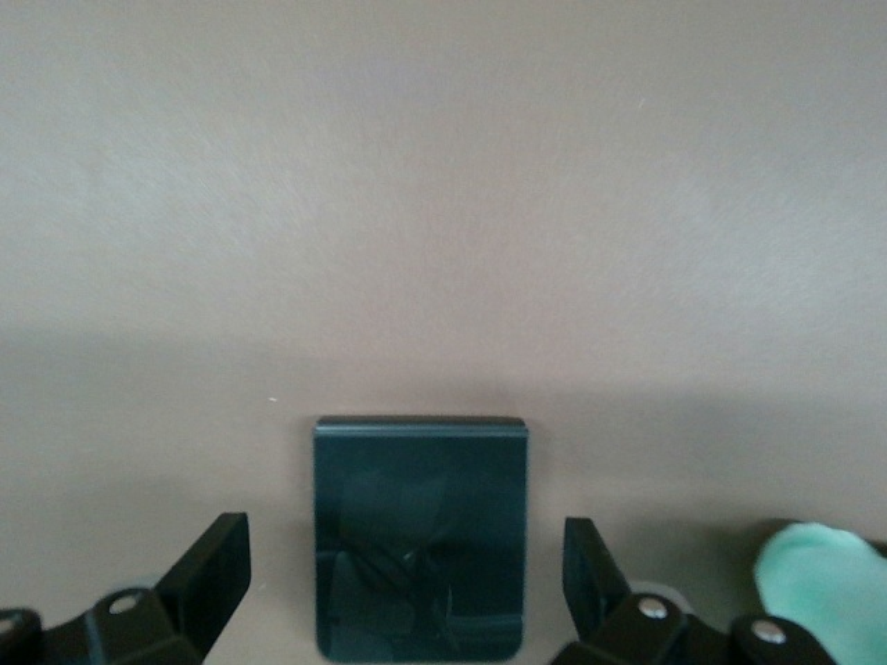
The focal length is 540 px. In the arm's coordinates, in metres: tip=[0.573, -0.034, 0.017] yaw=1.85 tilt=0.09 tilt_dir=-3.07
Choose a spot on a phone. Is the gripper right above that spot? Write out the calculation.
Phone: at (419, 538)
Spot straight below the gripper: (413, 506)
Error right in the image: about 0.001 m
Error up in the image: about -0.011 m
Image right, in the arm's axes = (cos(yaw), sin(yaw)) = (cos(1.85), sin(1.85)) = (-0.276, 0.961)
Image up, in the arm's axes = (-sin(yaw), cos(yaw)) = (-0.961, -0.276)
Move = error right * image right + error up * image up = 0.001 * (-0.276, 0.961) + (-0.011) * (-0.961, -0.276) = (0.010, 0.004) m
Goal = tip + move = (0.573, -0.034) + (0.010, 0.004) = (0.583, -0.030) m
Distance to move = sqrt(0.010^2 + 0.004^2) = 0.011 m
Lined up (within 0.02 m)? 0.011 < 0.02, so yes
